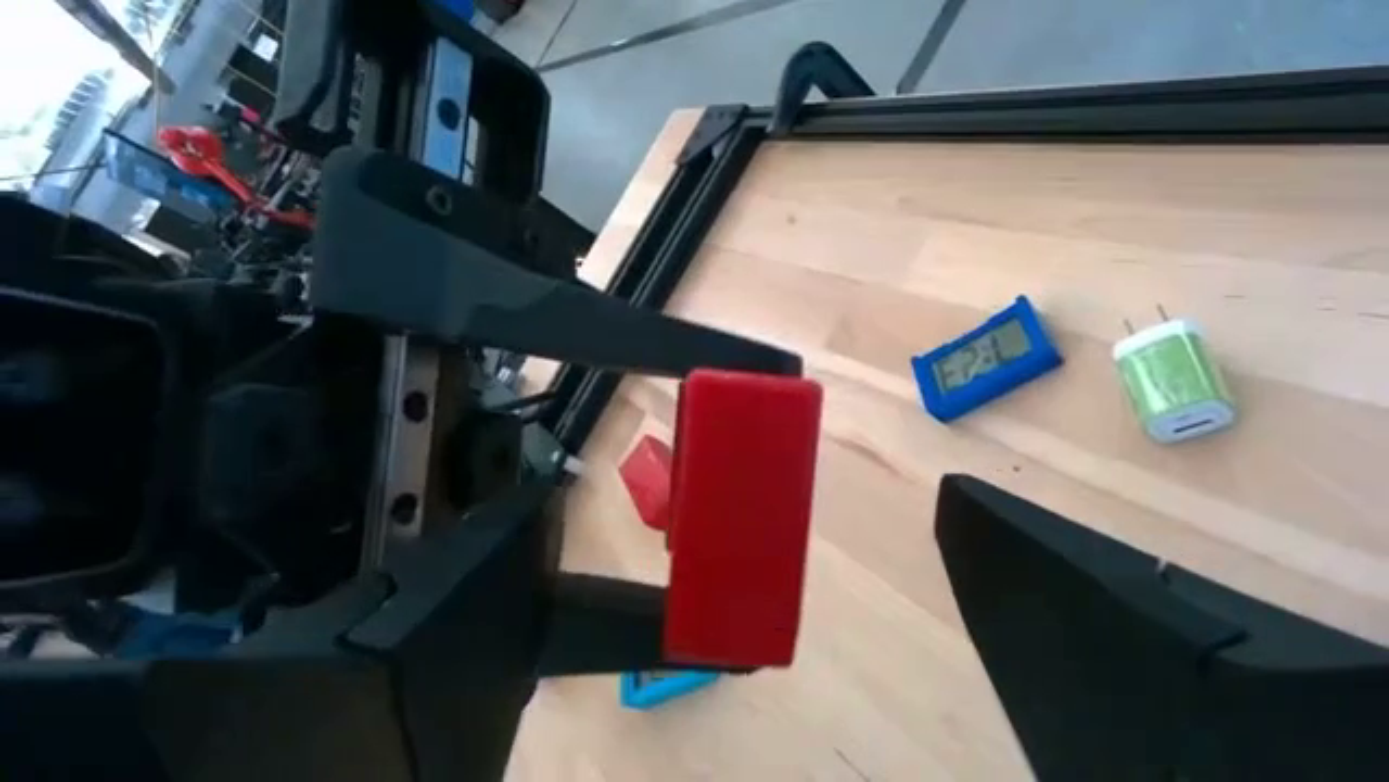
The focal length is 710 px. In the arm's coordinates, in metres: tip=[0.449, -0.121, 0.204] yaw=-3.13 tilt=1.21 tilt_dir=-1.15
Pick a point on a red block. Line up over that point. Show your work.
Red block: at (738, 518)
Spot straight below the gripper: (1206, 732)
Gap right in the image ≈ 0.013 m, after correcting for the viewing angle (in raw pixels, the point is left of the landing spot)
Gap up in the image ≈ -0.014 m, after correcting for the viewing angle (in raw pixels, the point is above the landing spot)
Image right, in the arm's axes = (cos(yaw), sin(yaw)) = (cos(-3.13), sin(-3.13)) = (-1.000, -0.012)
Image up, in the arm's axes = (-sin(yaw), cos(yaw)) = (0.012, -1.000)
Move = gap right × image right + gap up × image up = 0.013 × (-1.000, -0.012) + (-0.014) × (0.012, -1.000) = (-0.013, 0.014) m
Goal = tip + move = (0.449, -0.121) + (-0.013, 0.014) = (0.436, -0.107) m
Length of the move = √((-0.013)² + 0.014²) = 0.019 m
Lined up to begin with (within 0.02 m)? 0.019 < 0.02, so yes
